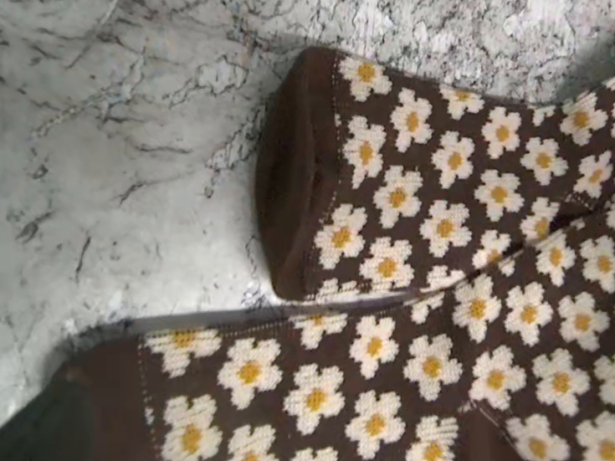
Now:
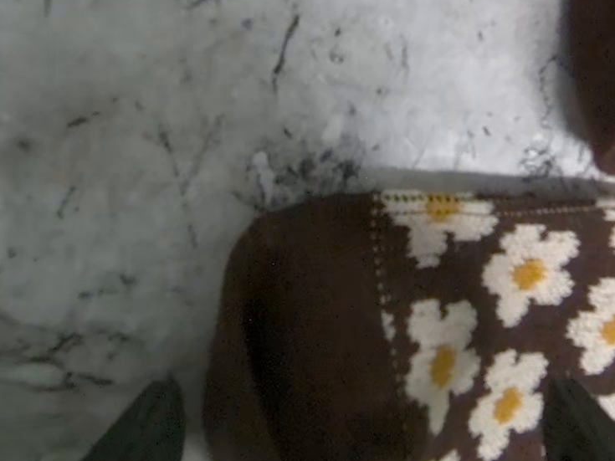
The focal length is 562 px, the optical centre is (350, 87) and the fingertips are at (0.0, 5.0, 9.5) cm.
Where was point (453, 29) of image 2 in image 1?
[187, 230]
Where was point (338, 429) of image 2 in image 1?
out of view
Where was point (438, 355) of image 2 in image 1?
[187, 432]
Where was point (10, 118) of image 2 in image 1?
out of view
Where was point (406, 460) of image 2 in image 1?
out of view
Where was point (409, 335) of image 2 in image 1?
[164, 420]
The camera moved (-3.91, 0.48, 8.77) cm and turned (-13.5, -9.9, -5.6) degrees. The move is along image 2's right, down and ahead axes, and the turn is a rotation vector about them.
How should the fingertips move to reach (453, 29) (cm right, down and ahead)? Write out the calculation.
Same point in image 1: (187, 230)
Lens distortion: small
Without the rotation = (187, 230) rotated by (13.5, 9.9, 5.6) degrees = (285, 81)
Disparity in x = 285 − 453 = -168 px
Pixels from centre = 285 − 350 = -65 px
Depth = (focal length × move right − pixels from centre × move ahead) / disparity = (562 × (-3.91) − (-65) × 8.77) / (-168) = (-2197.42 − (-570.05)) / (-168) = -1627.37 / (-168) = 9.7 cm
Right of the camera = (x − centre x) × depth / focal length = (453 − 350) × 9.7 / 562 = 1.8 cm
Down from the camera = (y − centre y) × depth / focal length = (29 − 87) × 9.7 / 562 = -1.0 cm
From the fingertips = (right, down, depth) − fingertips = (1.8, -1.0, 9.7) − (0.0, 5.0, 9.5) = (1.8, -6.0, 0.2) cm
Is that point where the fingertips would close? no
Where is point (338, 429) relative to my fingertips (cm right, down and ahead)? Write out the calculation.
Same point in image 1: out of view, so can't triangulate
Depth ≈ 9.2 cm
Right of the camera ≈ -0.2 cm
Down from the camera ≈ 5.2 cm
From the fingertips = (right, down, depth) − fingertips = (-0.2, 5.2, 9.2) − (0.0, 5.0, 9.5) = (-0.2, 0.2, -0.3) cm
Is that point where the fingertips would close? yes
